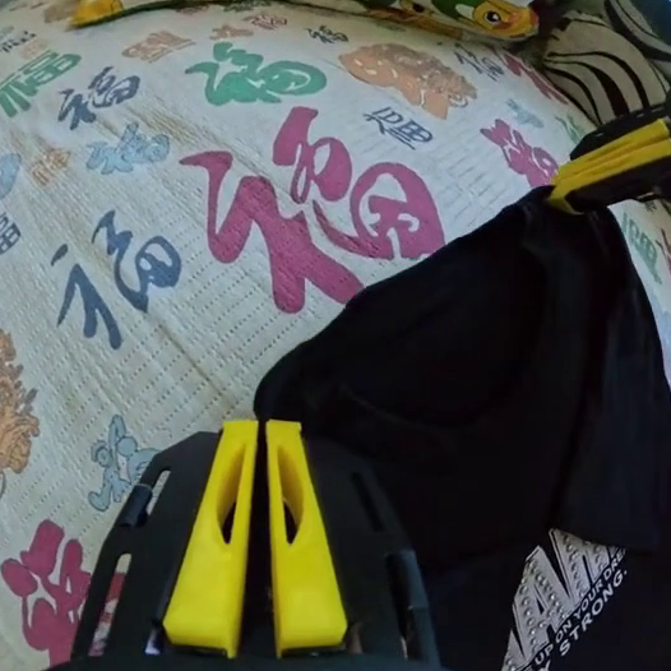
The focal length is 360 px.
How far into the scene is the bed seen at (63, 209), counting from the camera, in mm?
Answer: 282
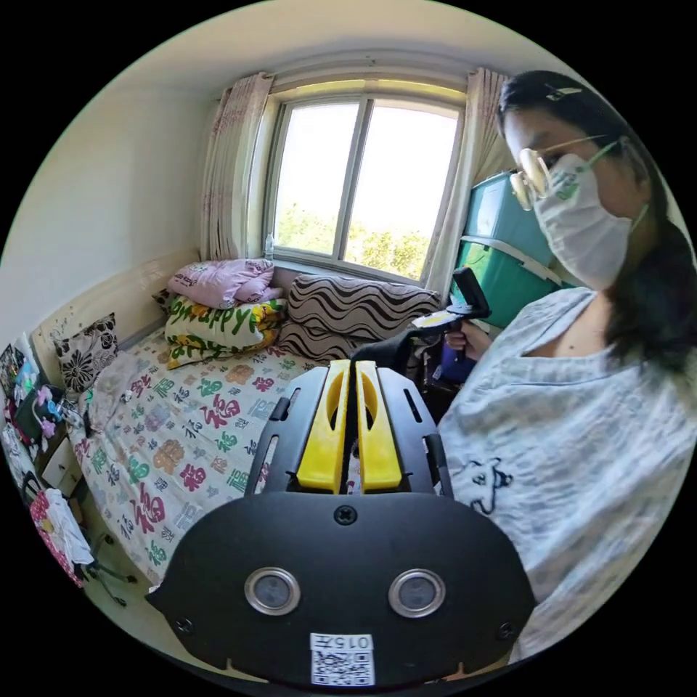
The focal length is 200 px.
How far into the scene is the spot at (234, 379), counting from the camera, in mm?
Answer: 1237
